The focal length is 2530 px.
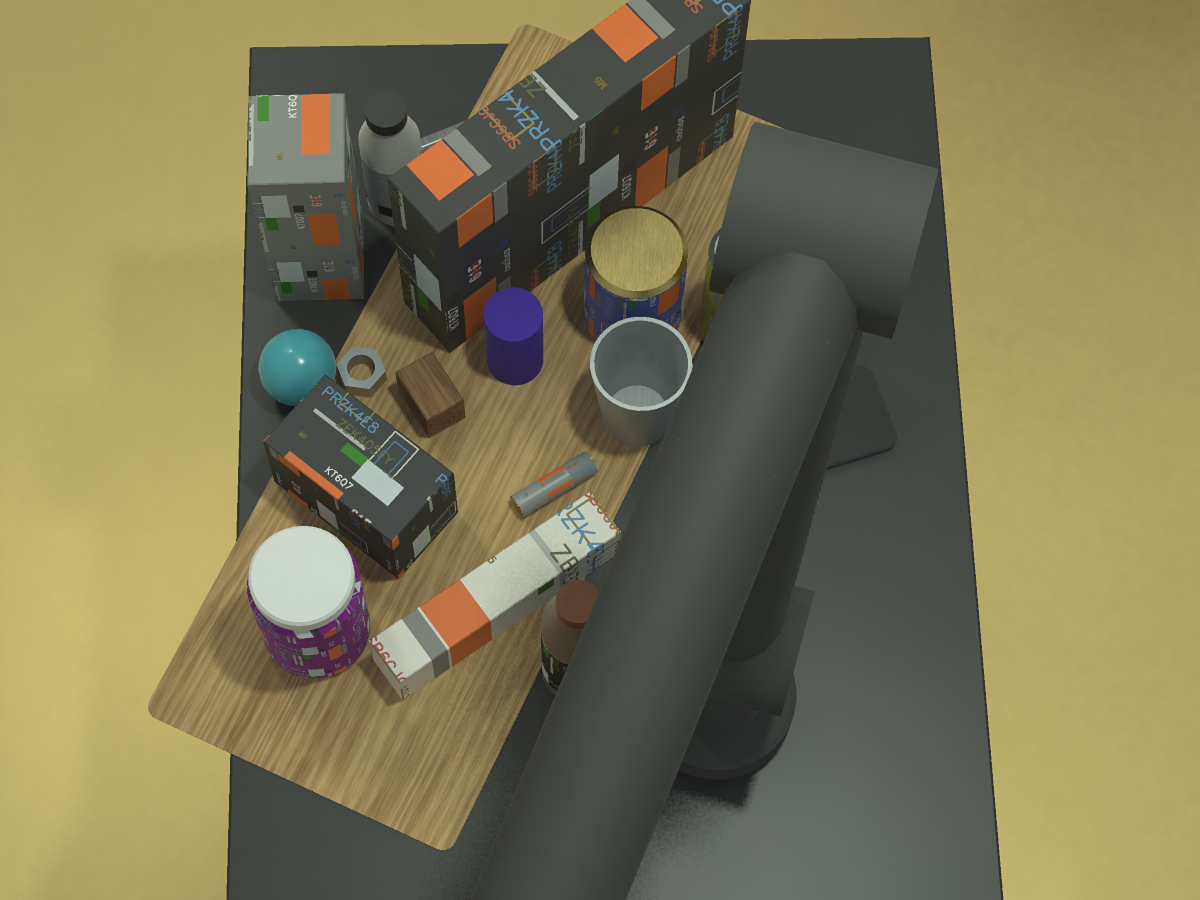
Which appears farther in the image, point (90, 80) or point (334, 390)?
point (90, 80)

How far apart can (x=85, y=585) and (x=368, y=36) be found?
0.718m

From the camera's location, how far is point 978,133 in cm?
286.5

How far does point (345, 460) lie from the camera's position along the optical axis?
1.780 meters

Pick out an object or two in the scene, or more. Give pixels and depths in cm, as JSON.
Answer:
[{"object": "ball", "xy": [295, 364], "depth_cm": 183.4}]

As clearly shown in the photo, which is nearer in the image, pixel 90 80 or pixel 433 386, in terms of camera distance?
pixel 433 386

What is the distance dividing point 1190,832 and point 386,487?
1.156 meters

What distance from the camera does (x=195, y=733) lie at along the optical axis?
178.9 cm

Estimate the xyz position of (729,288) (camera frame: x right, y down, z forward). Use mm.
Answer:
(62, -77, 1214)

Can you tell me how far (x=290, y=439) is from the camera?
178.5 cm

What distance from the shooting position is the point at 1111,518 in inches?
106.19

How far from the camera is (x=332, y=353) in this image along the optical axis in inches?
73.21

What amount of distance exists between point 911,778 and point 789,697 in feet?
0.349

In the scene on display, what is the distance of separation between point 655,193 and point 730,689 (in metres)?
0.479

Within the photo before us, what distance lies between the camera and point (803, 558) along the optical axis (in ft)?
6.056

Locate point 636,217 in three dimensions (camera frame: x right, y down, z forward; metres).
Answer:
(0.026, -0.167, 1.821)

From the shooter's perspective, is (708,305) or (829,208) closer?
(829,208)

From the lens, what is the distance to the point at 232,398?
2731 millimetres
